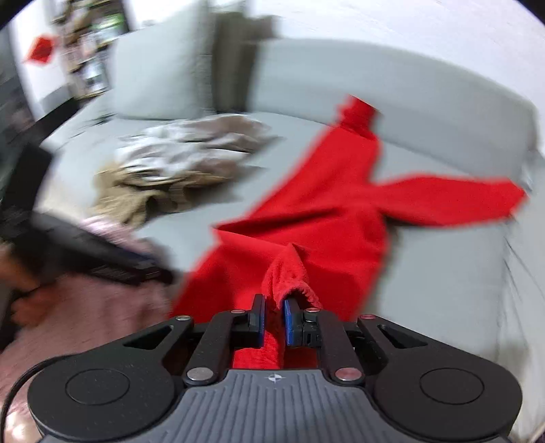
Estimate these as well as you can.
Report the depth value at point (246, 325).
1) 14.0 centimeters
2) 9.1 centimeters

2)

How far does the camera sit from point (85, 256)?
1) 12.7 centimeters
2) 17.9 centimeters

1)

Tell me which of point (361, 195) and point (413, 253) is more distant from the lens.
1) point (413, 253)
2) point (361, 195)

2)

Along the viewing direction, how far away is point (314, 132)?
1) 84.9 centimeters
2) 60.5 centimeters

2)

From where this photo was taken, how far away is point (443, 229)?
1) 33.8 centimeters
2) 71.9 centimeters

1)

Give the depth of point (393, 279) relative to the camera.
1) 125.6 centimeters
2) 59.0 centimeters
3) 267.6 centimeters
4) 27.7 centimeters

4)

